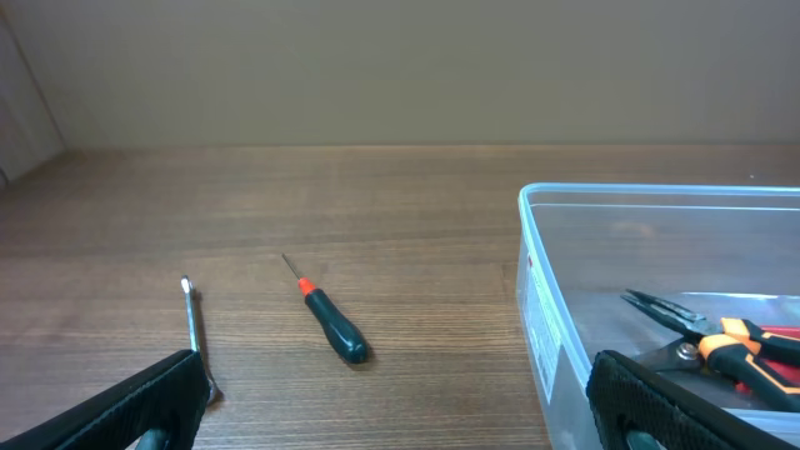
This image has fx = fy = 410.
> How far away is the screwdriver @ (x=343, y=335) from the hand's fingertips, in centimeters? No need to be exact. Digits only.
21
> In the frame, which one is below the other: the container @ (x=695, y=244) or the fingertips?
the fingertips
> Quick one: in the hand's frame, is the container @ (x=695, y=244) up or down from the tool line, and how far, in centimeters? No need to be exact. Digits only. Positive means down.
8
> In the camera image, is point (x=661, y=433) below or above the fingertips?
below
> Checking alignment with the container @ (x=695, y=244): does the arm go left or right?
right
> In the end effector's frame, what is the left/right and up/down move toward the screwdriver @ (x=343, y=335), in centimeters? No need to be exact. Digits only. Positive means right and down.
(-4, 13)
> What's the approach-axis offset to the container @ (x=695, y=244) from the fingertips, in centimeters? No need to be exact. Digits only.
21
